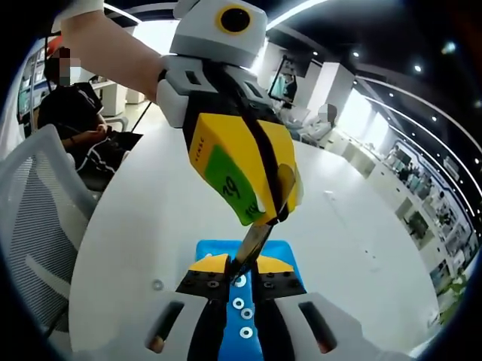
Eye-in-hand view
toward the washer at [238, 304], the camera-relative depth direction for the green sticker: farther
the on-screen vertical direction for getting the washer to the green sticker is up
